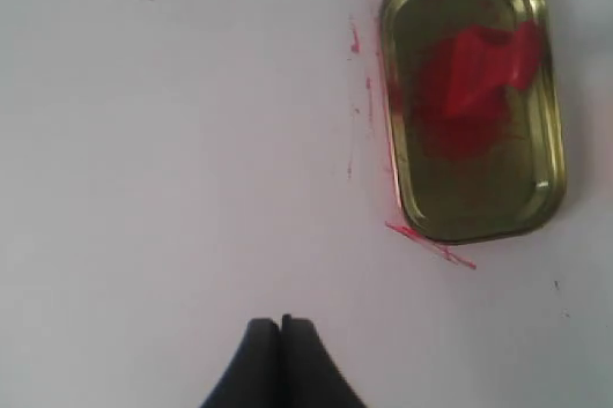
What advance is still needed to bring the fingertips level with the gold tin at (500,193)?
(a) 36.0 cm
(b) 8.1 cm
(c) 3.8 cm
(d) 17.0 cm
d

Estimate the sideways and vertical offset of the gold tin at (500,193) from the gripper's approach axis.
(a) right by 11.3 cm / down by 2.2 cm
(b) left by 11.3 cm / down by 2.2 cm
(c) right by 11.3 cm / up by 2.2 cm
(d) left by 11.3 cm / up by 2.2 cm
a

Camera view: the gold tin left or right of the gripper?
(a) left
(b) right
b

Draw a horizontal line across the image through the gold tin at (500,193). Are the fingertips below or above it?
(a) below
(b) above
a

